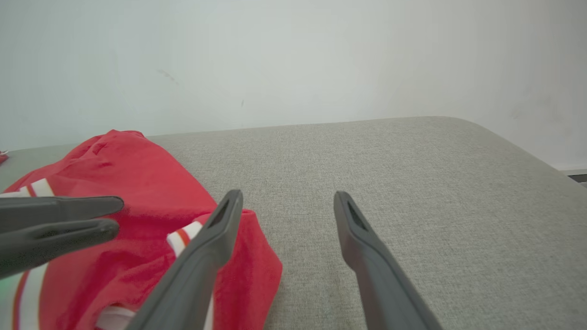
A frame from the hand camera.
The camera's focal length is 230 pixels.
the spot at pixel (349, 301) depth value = 14.2 cm
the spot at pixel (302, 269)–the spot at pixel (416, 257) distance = 8.5 cm
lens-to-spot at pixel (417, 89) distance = 56.5 cm
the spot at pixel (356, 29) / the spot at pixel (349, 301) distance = 52.7 cm
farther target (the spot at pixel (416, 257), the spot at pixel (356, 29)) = The spot at pixel (356, 29)
